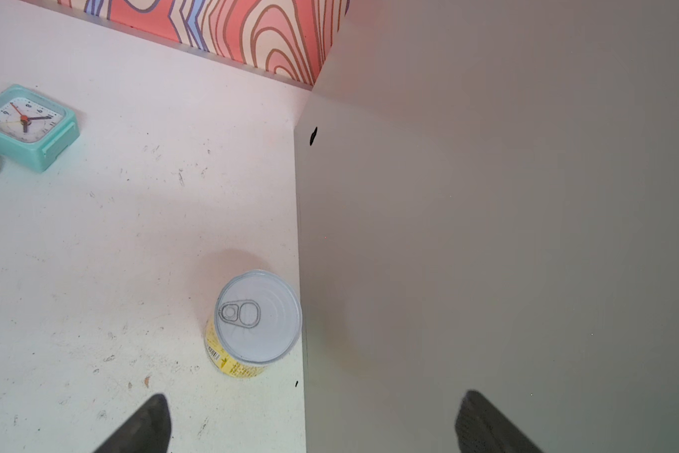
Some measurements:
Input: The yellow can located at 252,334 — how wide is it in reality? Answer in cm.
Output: 7.0 centimeters
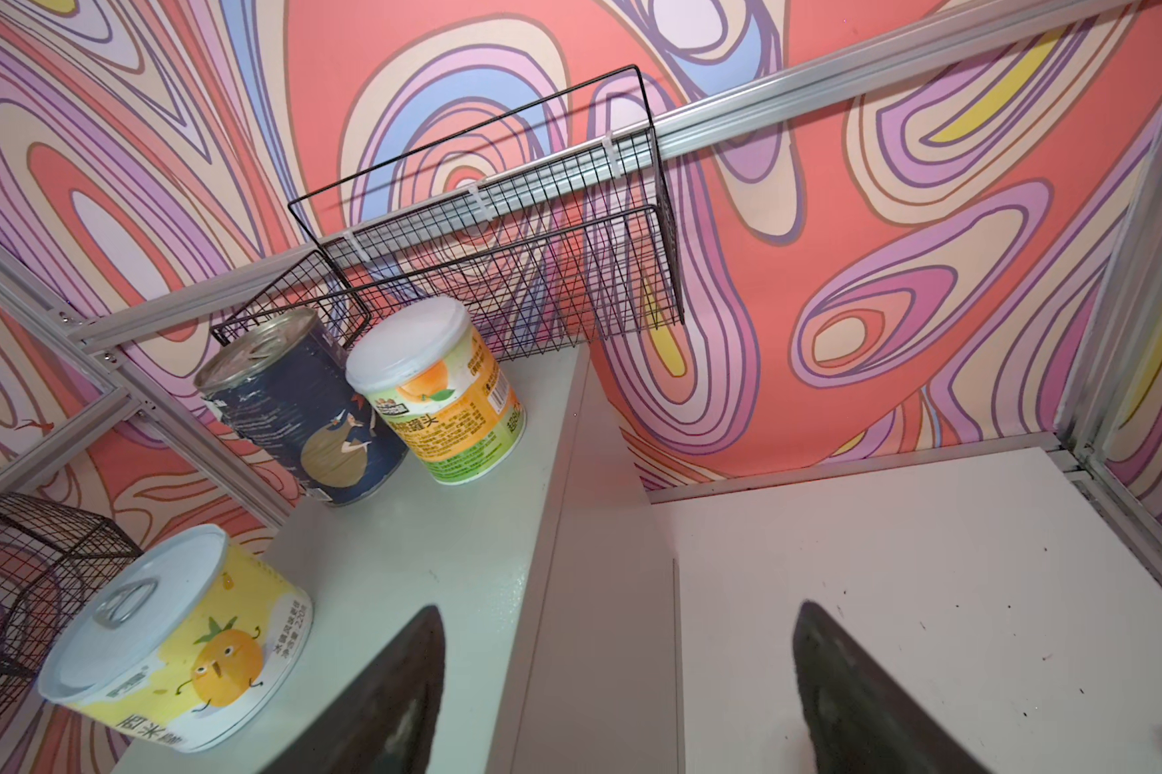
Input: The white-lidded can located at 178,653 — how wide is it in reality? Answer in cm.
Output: 9.5 centimeters
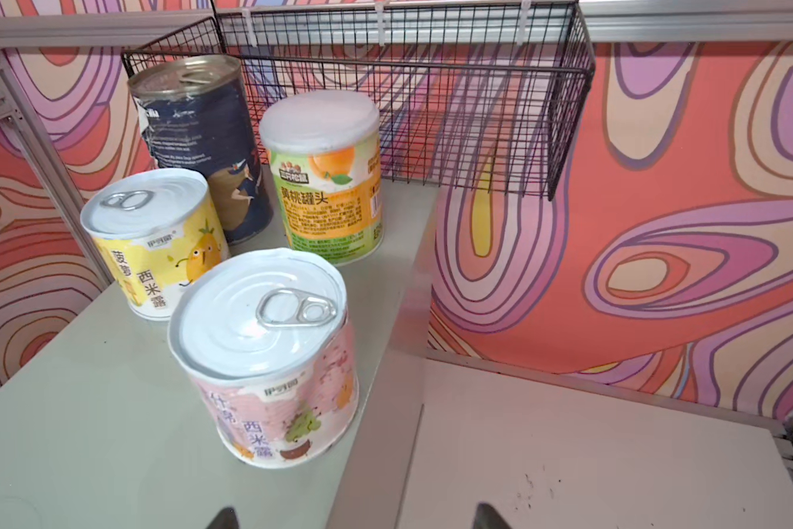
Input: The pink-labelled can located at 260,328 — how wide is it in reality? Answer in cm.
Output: 6.3 centimeters
